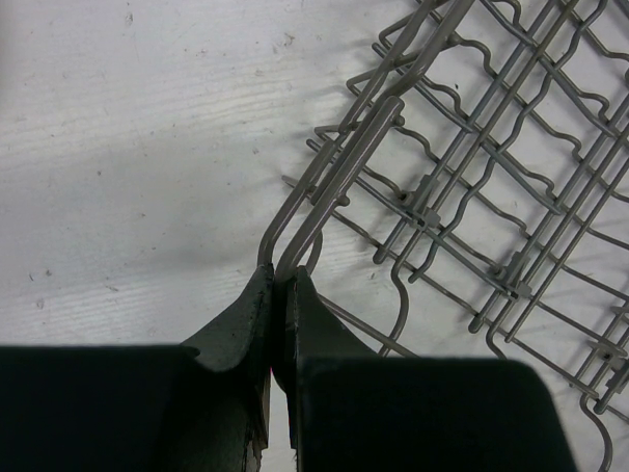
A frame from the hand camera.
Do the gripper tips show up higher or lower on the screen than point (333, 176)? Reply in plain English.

In the photo, the gripper tips appear lower than point (333, 176).

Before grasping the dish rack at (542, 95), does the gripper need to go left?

Nope.

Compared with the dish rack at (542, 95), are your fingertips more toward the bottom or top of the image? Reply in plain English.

The fingertips are nearer the bottom of the image than the dish rack at (542, 95).

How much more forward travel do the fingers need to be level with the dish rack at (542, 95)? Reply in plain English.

The fingertips would draw level with the dish rack at (542, 95) after a forward move of 12.8 cm.

